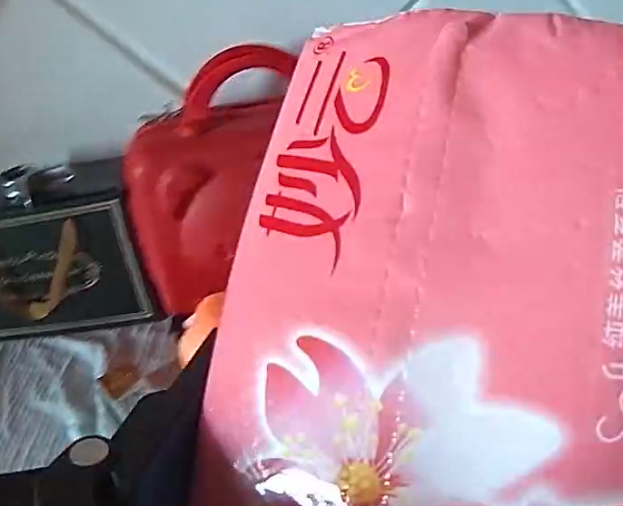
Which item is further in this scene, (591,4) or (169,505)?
(591,4)

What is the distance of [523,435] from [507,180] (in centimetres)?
3.9

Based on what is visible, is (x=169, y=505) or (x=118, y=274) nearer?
(x=169, y=505)

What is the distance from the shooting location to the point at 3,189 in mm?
611

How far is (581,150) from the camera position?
0.078 m

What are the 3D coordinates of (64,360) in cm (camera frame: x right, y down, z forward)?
(-30.4, 13.4, 62.3)

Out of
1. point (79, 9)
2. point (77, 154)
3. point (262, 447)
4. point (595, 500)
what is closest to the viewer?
point (595, 500)

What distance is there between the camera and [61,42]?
59.9cm

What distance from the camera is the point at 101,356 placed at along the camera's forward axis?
0.621m

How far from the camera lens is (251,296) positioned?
9.6 centimetres

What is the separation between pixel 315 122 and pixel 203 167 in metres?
0.458

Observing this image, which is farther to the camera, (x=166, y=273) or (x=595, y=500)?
(x=166, y=273)

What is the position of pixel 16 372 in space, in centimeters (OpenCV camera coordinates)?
(-36.7, 15.2, 60.7)

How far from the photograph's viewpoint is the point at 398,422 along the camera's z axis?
7.8 centimetres

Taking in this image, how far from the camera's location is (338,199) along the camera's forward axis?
0.093 meters

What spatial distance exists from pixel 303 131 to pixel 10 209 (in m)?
0.589

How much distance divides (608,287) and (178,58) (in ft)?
2.107

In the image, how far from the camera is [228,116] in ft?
1.832

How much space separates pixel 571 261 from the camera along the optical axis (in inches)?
2.91

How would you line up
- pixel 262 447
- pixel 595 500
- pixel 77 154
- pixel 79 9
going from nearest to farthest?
1. pixel 595 500
2. pixel 262 447
3. pixel 79 9
4. pixel 77 154

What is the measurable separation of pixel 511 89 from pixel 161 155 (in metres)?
0.495

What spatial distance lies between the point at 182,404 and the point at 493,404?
52 mm

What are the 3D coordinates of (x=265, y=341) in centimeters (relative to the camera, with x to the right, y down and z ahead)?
(-0.8, 1.5, 9.2)
